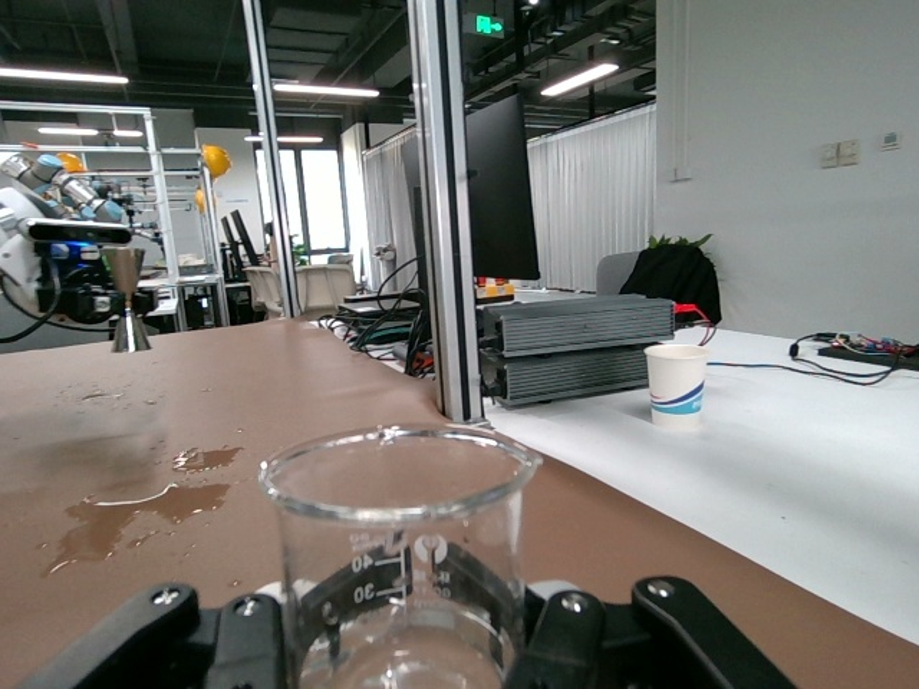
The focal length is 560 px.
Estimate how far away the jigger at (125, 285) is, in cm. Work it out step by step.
Real size ≈ 11.5 cm
Edge pixels: (122, 247), (130, 350)
Apparent size = √((130 - 122)² + (350 - 247)²) = 103 px
Distance from the camera = focal length · real size / apparent size = 560 · 11.5 / 103 = 62.5 cm
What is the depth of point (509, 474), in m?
0.131
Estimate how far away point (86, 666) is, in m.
0.083
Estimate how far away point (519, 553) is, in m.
0.114
